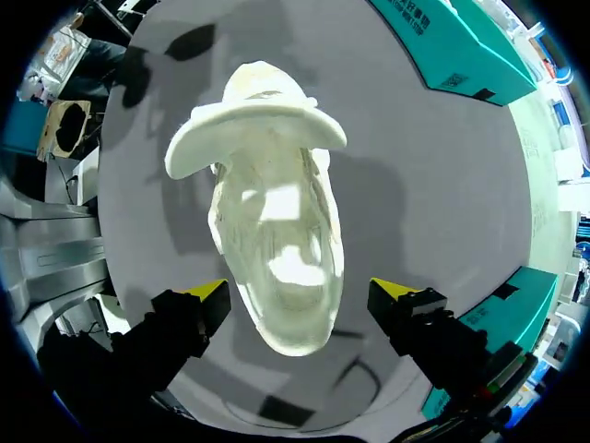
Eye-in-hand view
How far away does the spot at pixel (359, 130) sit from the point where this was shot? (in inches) ~8.7 in
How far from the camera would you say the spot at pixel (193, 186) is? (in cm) ~22.4 cm
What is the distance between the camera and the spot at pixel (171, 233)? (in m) ~0.225 m
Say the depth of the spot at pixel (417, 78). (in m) ~0.218 m
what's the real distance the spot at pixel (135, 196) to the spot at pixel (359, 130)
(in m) ~0.337 m
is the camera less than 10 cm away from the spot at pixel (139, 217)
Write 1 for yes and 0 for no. 0
